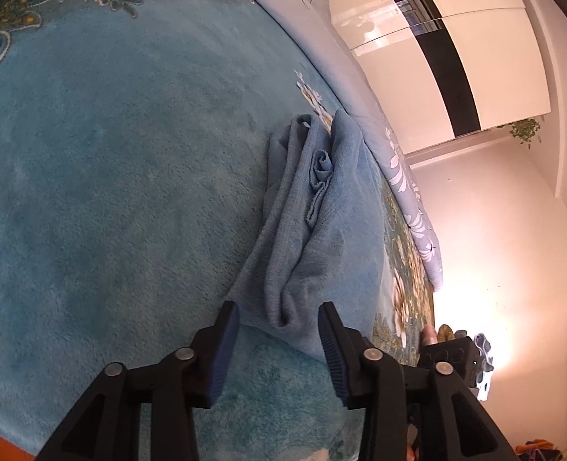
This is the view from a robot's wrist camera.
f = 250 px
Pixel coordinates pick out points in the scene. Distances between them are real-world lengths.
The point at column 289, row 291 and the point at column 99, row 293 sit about 105 mm from each other.
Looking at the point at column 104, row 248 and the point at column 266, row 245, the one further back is the point at column 266, row 245.
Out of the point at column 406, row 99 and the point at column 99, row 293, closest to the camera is the point at column 99, row 293.
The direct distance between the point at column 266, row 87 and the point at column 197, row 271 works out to 233 mm.
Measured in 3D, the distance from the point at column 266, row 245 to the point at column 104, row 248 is 97 mm.
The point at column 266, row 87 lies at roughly 252 mm from the camera.
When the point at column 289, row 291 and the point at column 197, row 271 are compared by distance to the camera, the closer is the point at column 197, row 271.
